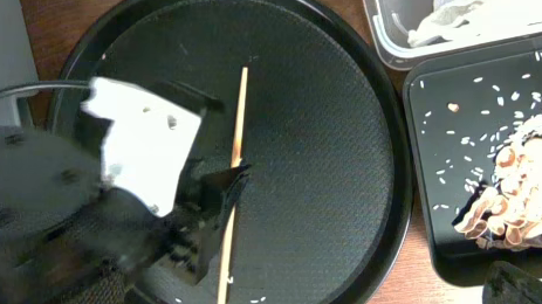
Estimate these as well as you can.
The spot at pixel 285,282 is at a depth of 376 millimetres.
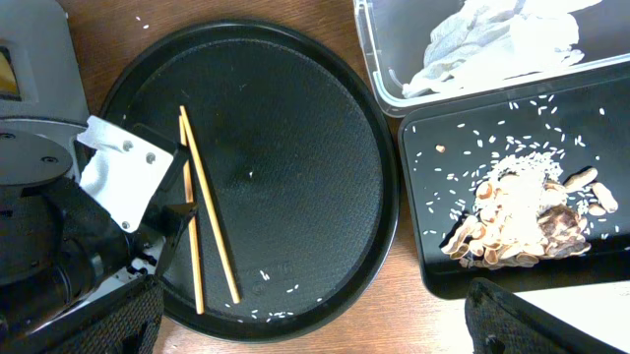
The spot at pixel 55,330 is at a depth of 61 millimetres.
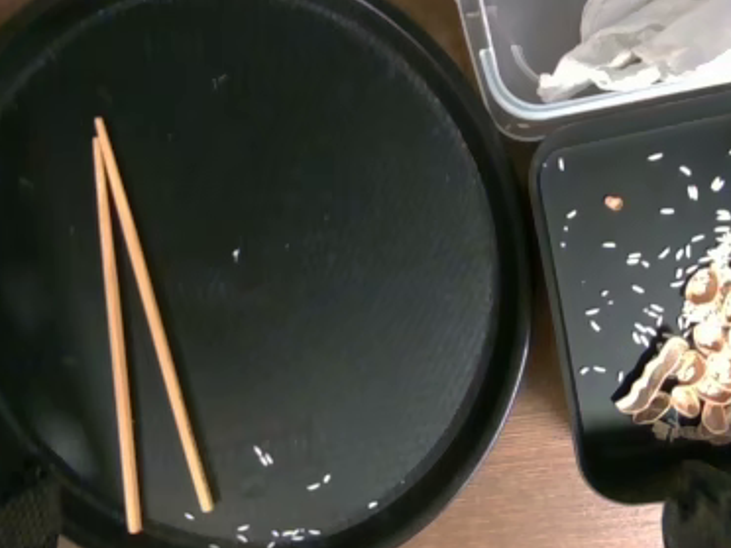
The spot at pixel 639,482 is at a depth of 329 millimetres.
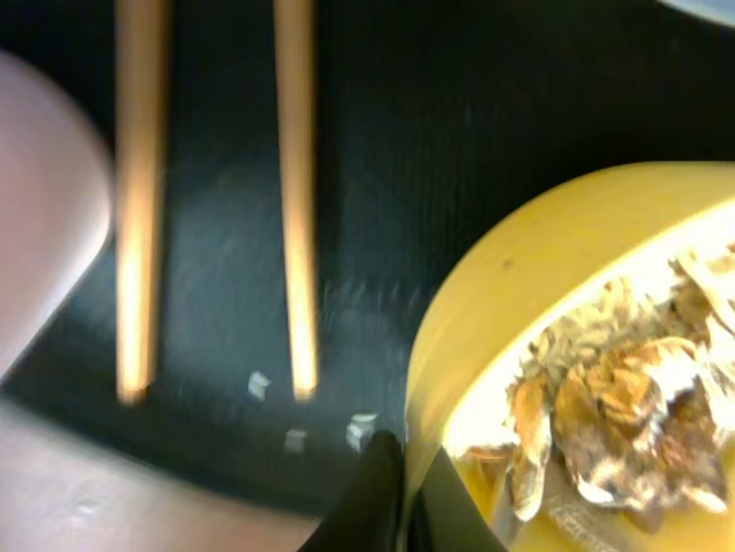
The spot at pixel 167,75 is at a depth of 108 millimetres.
